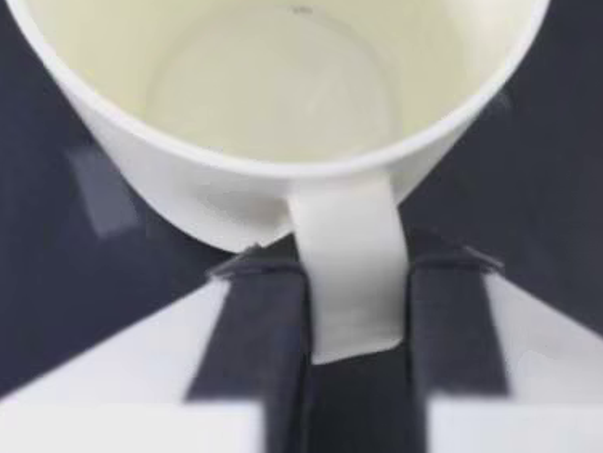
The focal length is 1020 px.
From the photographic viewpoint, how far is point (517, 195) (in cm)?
22.7

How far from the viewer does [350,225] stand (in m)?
0.114

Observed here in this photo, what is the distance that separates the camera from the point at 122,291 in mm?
215

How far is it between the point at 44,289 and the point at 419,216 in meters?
0.081

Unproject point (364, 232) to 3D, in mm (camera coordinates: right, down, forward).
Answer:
(7, 1, 114)

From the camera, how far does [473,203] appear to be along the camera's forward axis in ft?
0.739

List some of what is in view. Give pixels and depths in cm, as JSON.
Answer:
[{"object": "cup", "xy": [271, 42], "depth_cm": 20.1}]

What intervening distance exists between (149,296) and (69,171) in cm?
3.2

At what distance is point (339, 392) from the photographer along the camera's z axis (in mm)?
215

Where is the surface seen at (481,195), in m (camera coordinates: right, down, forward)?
(0.040, -0.007, 0.226)

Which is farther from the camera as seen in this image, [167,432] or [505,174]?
[505,174]

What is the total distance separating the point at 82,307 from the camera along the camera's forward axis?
0.214 metres

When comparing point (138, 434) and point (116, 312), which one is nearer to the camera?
point (138, 434)

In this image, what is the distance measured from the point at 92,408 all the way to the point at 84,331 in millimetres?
145

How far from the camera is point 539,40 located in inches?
9.24

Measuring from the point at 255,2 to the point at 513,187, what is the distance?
72 millimetres

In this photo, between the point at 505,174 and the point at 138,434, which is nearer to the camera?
the point at 138,434

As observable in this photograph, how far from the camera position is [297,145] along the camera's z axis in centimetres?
19.7
